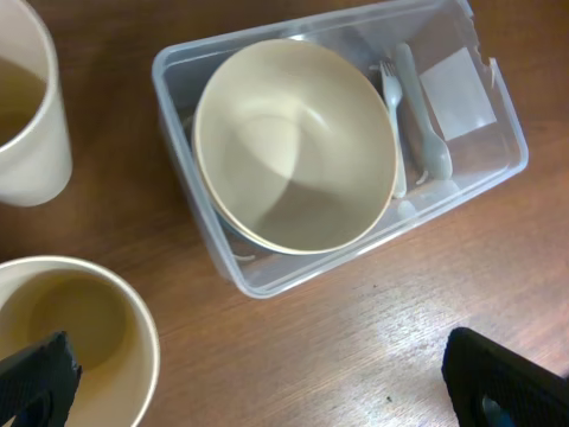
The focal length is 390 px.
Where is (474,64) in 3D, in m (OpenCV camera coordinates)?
(0.188, -0.148, 0.391)

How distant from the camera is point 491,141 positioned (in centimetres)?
40.3

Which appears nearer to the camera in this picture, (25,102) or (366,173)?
(25,102)

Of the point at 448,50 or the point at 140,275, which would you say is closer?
the point at 140,275

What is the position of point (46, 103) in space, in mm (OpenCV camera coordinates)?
(-107, -49, 166)

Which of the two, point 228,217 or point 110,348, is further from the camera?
point 110,348

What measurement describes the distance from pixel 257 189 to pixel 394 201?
0.170 meters

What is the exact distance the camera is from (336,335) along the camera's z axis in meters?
0.386

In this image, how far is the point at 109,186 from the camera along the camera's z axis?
324 millimetres

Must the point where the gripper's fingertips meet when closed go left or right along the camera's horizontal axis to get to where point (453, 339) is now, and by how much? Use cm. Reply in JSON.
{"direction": "right", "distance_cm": 4.7}

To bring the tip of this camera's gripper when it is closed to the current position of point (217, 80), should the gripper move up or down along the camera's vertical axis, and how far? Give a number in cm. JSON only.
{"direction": "up", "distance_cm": 13.2}

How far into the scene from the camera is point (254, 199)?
341mm

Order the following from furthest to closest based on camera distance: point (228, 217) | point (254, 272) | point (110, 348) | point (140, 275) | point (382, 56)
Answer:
point (382, 56) > point (254, 272) > point (140, 275) > point (110, 348) > point (228, 217)

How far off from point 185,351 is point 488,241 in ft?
1.236

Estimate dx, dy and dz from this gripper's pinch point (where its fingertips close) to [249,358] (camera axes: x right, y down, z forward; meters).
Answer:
(-0.026, 0.099, 0.254)

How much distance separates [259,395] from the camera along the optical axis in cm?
34.8

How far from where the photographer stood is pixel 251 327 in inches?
13.95

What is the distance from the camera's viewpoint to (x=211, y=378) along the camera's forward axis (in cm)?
33.4

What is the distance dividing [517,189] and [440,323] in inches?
8.42

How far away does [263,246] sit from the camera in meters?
0.274

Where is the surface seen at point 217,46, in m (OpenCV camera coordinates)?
(-0.049, -0.120, 0.276)

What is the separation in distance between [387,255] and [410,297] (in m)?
0.053

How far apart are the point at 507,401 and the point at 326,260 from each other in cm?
21.7

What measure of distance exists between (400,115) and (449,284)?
20.1cm

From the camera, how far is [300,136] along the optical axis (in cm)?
36.6

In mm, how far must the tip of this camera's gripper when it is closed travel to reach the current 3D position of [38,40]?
179

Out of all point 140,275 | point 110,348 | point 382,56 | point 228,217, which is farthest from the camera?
point 382,56
